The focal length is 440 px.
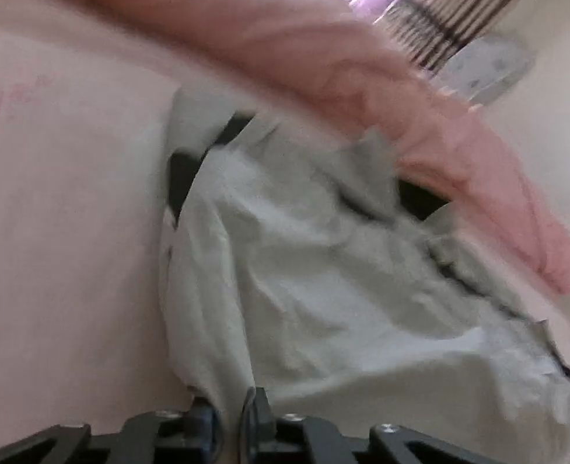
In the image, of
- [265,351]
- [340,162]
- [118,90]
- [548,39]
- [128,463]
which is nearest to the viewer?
[128,463]

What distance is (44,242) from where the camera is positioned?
0.18 metres

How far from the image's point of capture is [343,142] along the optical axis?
592 mm

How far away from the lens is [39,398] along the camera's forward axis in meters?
0.13

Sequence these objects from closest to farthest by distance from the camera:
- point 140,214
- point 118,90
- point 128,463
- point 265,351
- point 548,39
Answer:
point 128,463 → point 265,351 → point 140,214 → point 118,90 → point 548,39

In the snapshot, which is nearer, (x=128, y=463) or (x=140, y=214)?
(x=128, y=463)

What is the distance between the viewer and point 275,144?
34.4 cm

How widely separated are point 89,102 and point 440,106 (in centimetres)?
74.2

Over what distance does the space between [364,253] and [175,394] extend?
17.7cm

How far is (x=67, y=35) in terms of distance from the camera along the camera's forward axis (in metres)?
0.33

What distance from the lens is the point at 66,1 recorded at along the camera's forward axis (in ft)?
1.34

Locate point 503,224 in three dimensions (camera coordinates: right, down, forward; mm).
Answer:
(483, -30, 863)

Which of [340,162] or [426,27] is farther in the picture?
[426,27]

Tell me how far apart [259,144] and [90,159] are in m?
0.13

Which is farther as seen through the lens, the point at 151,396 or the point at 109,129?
the point at 109,129

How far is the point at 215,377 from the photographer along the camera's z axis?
13.4 cm

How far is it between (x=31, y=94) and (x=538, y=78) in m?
2.41

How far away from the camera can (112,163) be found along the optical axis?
24.6 centimetres

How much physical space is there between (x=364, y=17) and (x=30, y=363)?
66.2 centimetres

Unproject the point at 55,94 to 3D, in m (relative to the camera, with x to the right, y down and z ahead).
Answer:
(-0.154, -0.100, 0.256)

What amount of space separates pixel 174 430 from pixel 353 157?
38.9 cm

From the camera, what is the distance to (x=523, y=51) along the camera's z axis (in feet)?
6.59

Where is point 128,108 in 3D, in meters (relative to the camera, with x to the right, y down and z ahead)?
(-0.115, -0.095, 0.298)
